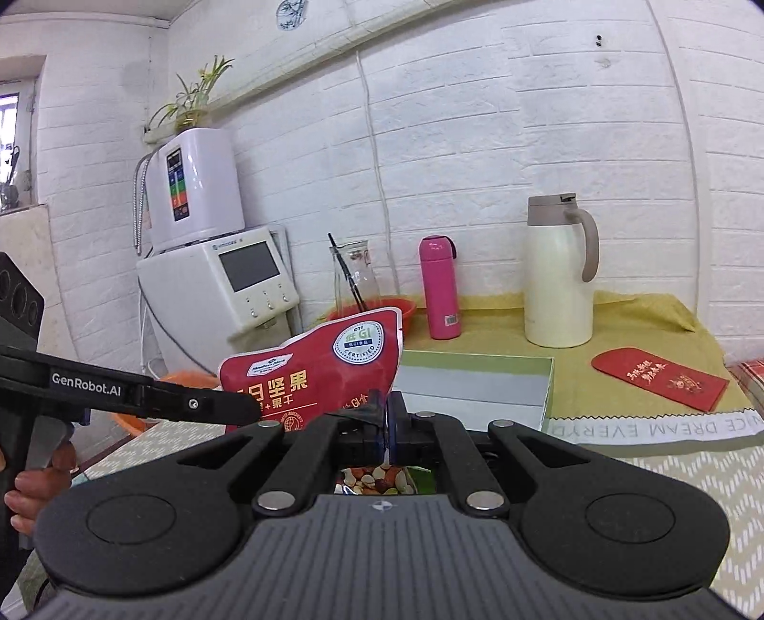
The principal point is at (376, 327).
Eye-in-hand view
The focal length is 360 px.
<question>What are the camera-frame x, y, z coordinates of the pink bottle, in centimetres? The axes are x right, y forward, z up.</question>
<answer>9.9, 64.7, 10.8</answer>
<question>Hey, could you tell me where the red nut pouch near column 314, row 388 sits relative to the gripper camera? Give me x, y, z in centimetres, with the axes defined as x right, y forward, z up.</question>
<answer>-3.5, 17.4, -4.0</answer>
